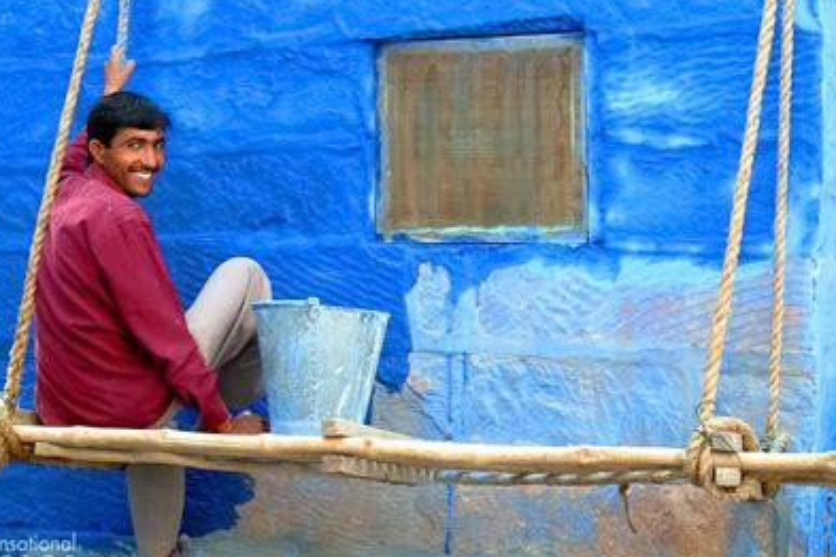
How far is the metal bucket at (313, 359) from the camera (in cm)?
355.9
